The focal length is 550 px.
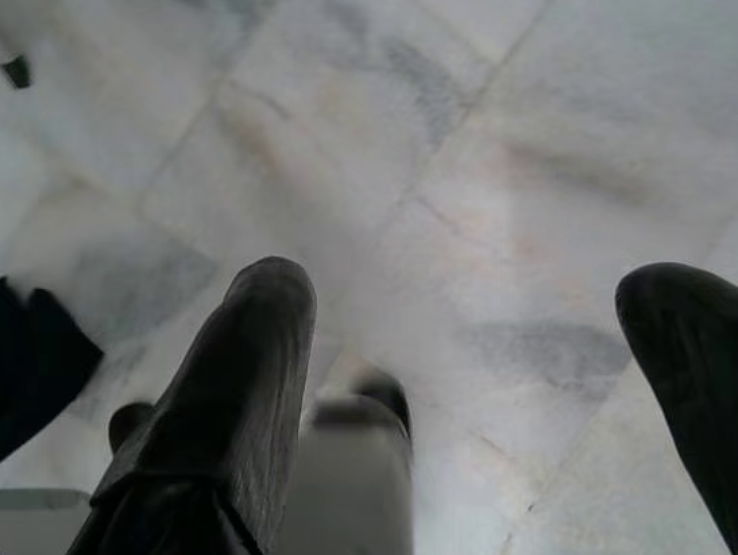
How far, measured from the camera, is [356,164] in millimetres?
647

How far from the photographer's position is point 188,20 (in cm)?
68.9

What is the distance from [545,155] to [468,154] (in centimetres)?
9.0

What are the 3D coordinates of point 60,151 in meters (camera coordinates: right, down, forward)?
(-0.387, -0.157, 0.688)

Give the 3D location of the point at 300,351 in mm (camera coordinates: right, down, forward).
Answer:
(-11, 12, 87)

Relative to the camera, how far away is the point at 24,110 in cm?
69.9

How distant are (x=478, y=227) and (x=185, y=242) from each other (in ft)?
1.146

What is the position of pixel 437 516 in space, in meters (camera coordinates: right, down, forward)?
(0.077, 0.267, 0.600)

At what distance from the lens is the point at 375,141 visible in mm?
648

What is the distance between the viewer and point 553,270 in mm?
619

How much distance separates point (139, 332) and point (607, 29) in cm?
66.8

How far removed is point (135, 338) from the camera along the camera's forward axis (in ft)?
2.134

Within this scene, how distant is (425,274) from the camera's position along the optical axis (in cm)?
62.7

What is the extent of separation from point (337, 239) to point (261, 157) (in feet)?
0.456

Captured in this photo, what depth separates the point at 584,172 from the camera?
62.8cm

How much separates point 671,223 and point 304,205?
1.409 ft

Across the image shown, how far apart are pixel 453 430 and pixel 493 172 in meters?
0.301

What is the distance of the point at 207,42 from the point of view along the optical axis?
68.3 cm
